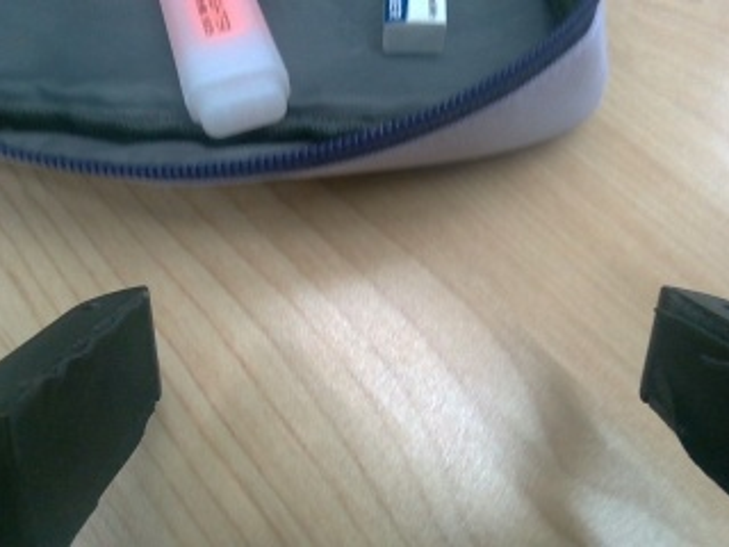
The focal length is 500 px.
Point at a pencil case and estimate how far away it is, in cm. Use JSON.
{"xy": [28, 83], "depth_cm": 13.7}
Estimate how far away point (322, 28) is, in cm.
14.9
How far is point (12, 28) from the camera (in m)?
0.146
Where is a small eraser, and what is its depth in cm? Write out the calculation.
Location: (404, 35)
Opposite edges: (383, 27), (445, 27)
Apparent size = 445 - 383 = 62 px
True size ≈ 1.7 cm
Distance = focal length · true size / apparent size = 500 · 1.7 / 62 = 13.7 cm
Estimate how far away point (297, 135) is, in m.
0.125
